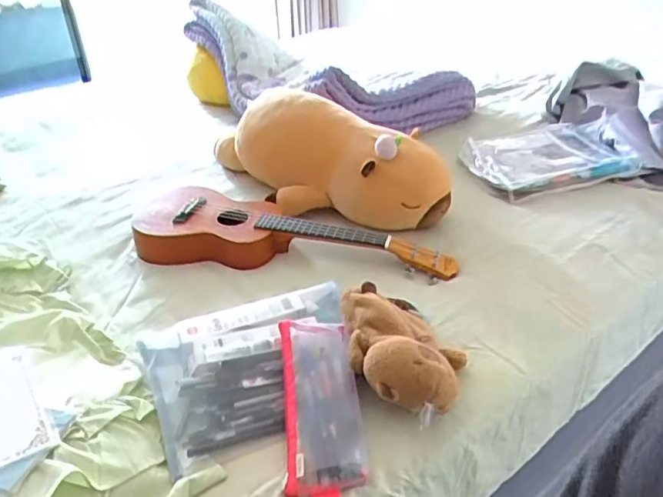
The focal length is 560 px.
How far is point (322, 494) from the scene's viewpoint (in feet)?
2.078

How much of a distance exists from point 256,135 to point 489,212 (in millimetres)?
528

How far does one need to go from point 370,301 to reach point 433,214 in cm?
33.8

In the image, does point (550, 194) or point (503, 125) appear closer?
point (550, 194)

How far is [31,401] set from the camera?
67.4cm

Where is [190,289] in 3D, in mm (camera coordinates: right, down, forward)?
(-248, 72, 984)

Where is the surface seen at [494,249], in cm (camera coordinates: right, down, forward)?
(30.4, 0.2, 104.1)

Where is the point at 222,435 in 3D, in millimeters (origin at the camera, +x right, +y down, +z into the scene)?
(-135, 231, 694)

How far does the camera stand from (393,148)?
1050 mm

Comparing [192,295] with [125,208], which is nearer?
[192,295]

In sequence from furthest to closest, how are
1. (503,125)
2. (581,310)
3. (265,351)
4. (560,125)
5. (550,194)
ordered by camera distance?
1. (503,125)
2. (560,125)
3. (550,194)
4. (581,310)
5. (265,351)

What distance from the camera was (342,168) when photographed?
3.594 ft

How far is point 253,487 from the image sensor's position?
648mm

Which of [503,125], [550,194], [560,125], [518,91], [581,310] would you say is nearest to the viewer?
[581,310]

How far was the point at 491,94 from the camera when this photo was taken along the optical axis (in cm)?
173.7

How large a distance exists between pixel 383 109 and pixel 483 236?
22.67 inches

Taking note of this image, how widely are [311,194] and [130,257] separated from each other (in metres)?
0.381

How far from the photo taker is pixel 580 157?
4.307ft

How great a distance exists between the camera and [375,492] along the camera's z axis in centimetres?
65.6

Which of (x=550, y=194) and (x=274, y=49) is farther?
(x=274, y=49)

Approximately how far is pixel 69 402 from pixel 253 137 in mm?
718

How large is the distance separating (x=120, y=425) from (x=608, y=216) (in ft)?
3.252

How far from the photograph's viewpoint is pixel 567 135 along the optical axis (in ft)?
4.585
